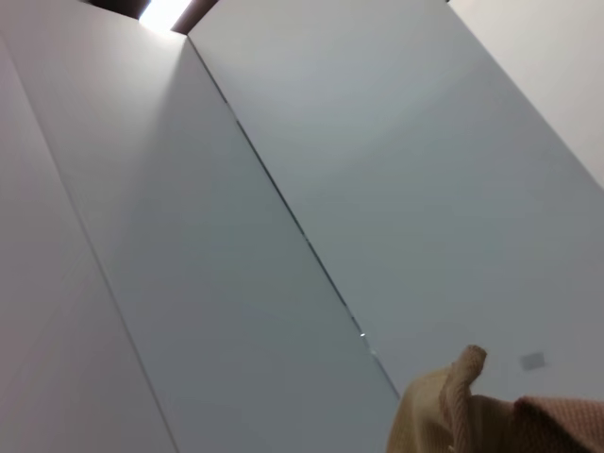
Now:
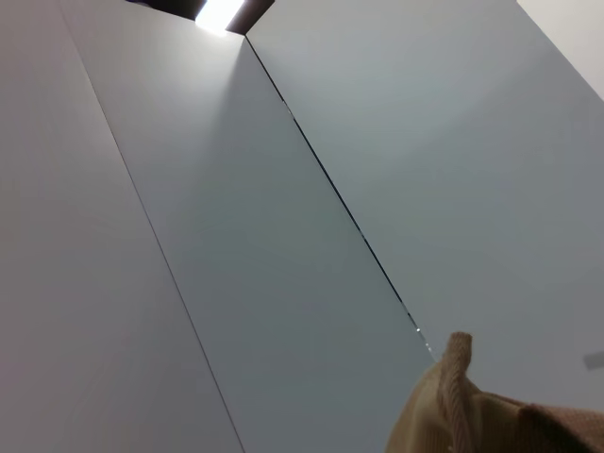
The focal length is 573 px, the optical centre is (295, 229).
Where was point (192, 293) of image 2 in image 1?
[129, 302]
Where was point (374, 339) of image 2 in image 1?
[318, 344]
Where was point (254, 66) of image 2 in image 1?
[196, 67]
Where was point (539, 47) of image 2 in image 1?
[477, 54]
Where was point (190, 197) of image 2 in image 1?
[127, 201]
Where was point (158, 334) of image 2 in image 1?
[90, 346]
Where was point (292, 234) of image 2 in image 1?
[235, 239]
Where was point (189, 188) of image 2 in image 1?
[126, 191]
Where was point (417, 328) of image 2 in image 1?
[361, 333]
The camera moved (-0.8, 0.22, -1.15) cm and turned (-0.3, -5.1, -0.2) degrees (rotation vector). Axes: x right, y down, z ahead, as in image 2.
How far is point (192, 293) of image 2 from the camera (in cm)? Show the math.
Same point in image 1: (129, 302)
Lens distortion: small
Corrected for the turn = (129, 302) rotated by (0.3, 5.1, 0.2) degrees = (183, 297)
Parallax in x = 183 − 192 = -9 px, too small to triangulate
Depth ≈ 66.2 cm
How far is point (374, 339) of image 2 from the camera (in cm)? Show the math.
Same point in image 1: (318, 344)
Lens distortion: small
Corrected for the turn = (318, 344) rotated by (0.3, 5.1, 0.2) degrees = (369, 342)
Parallax in x = 369 − 374 = -5 px, too small to triangulate
Depth ≈ 82.4 cm
